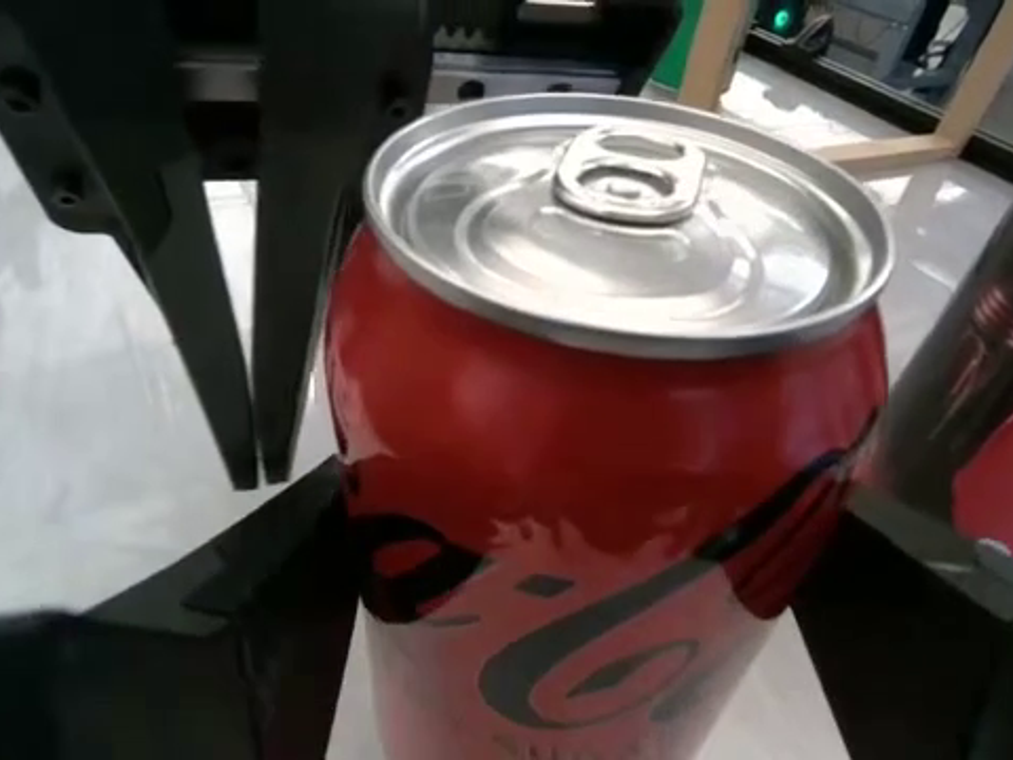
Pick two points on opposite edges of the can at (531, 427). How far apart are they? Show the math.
True span ≈ 5.9 cm
Opposite edges: (336, 427), (870, 427)
Span in pixels = 870 - 336 = 534 px
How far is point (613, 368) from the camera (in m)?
0.064
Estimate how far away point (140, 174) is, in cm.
10.9
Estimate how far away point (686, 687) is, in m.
0.086
